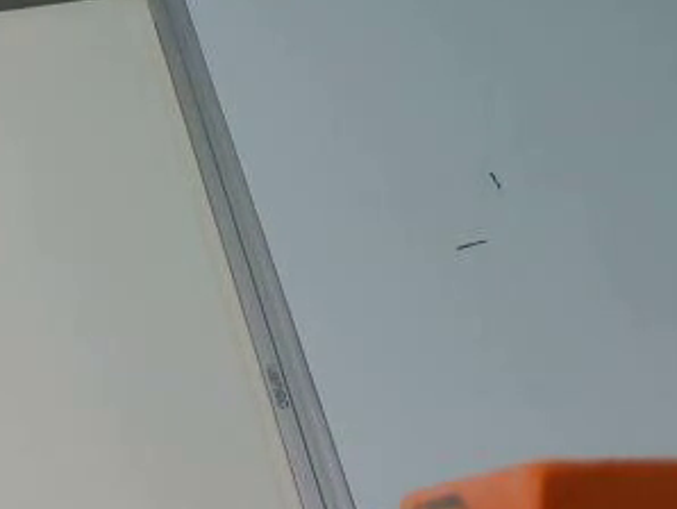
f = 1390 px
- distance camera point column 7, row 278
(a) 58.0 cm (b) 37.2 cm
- a
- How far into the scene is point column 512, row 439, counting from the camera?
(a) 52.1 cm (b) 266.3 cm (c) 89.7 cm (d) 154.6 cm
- a
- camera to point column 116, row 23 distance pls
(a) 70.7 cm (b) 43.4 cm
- a
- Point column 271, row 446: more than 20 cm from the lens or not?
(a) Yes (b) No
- a
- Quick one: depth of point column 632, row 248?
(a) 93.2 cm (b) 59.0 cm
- b
